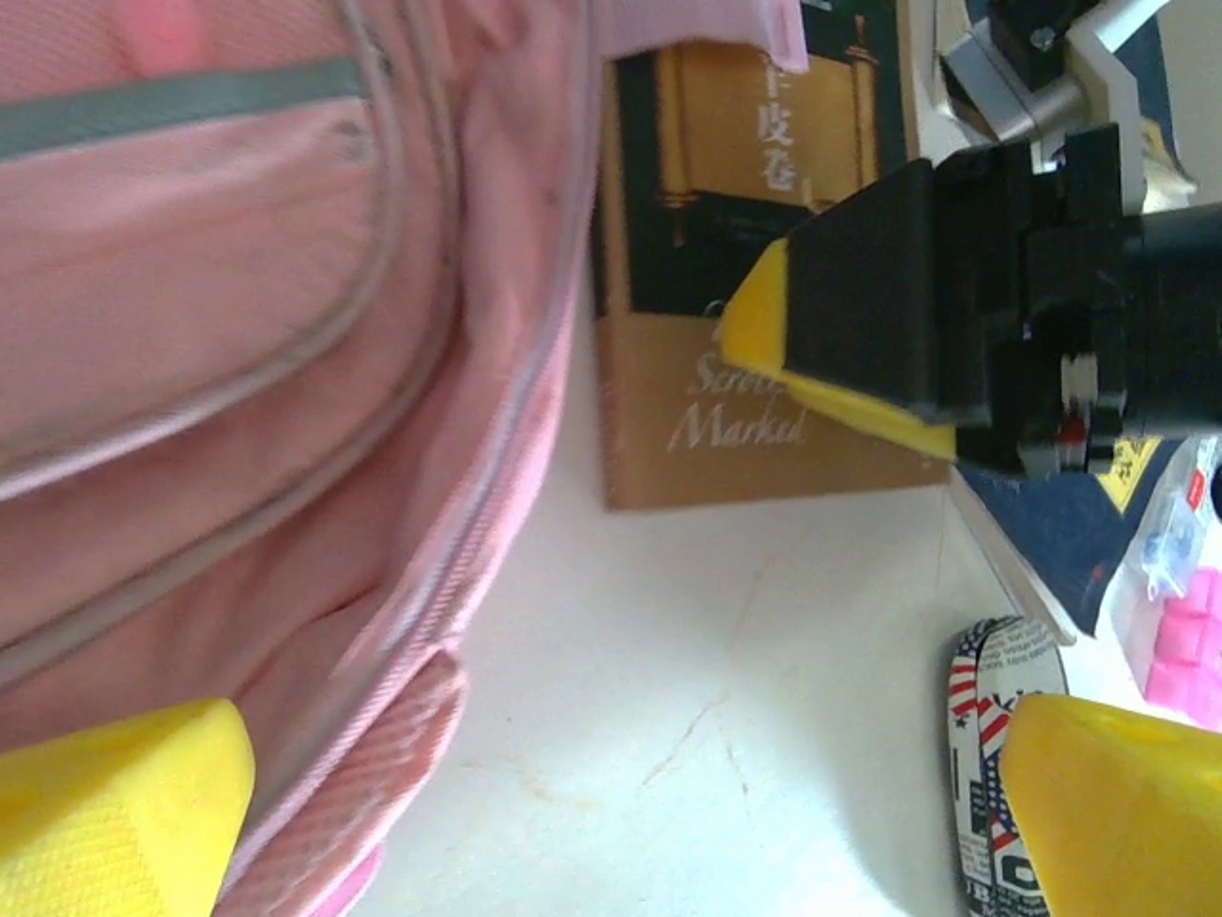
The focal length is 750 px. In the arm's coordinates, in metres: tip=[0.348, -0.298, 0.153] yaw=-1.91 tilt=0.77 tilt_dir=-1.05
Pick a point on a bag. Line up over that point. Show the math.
Bag: pixel (294, 220)
Going straight down, the gripper lands at: (439, 660)
Gap right in the image ~ -0.031 m
Gap up in the image ~ 0.088 m
Image right, in the arm's axes = (cos(yaw), sin(yaw)) = (cos(-1.91), sin(-1.91)) = (-0.333, -0.943)
Image up, in the arm's axes = (-sin(yaw), cos(yaw)) = (0.943, -0.333)
Move = gap right * image right + gap up * image up = -0.031 * (-0.333, -0.943) + 0.088 * (0.943, -0.333) = (0.093, 0.000) m
Goal = tip + move = (0.348, -0.298) + (0.093, 0.000) = (0.441, -0.298) m
Distance to move = sqrt(0.093**2 + 0.000**2) = 0.093 m
Lined up before moving (within 0.02 m)? 0.093 >= 0.02, so no
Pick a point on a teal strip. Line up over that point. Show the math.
Teal strip: pixel (90, 115)
Going straight down, the gripper lands at: (439, 660)
Gap right in the image ~ -0.065 m
Gap up in the image ~ 0.099 m
Image right, in the arm's axes = (cos(yaw), sin(yaw)) = (cos(-1.91), sin(-1.91)) = (-0.333, -0.943)
Image up, in the arm's axes = (-sin(yaw), cos(yaw)) = (0.943, -0.333)
Move = gap right * image right + gap up * image up = -0.065 * (-0.333, -0.943) + 0.099 * (0.943, -0.333) = (0.115, 0.028) m
Goal = tip + move = (0.348, -0.298) + (0.115, 0.028) = (0.463, -0.270) m
Distance to move = sqrt(0.115**2 + 0.028**2) = 0.118 m
Lined up before moving (within 0.02 m)? 0.118 >= 0.02, so no
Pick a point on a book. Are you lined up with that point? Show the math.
Book: pixel (728, 148)
Going straight down, the gripper lands at: (439, 660)
Gap right in the image ~ 0.113 m
Gap up in the image ~ 0.159 m
Image right, in the arm's axes = (cos(yaw), sin(yaw)) = (cos(-1.91), sin(-1.91)) = (-0.333, -0.943)
Image up, in the arm's axes = (-sin(yaw), cos(yaw)) = (0.943, -0.333)
Move = gap right * image right + gap up * image up = 0.113 * (-0.333, -0.943) + 0.159 * (0.943, -0.333) = (0.112, -0.160) m
Goal = tip + move = (0.348, -0.298) + (0.112, -0.160) = (0.460, -0.458) m
Distance to move = sqrt(0.112**2 + (-0.160)**2) = 0.195 m
Lined up (within 0.02 m)? 0.195 >= 0.02, so no
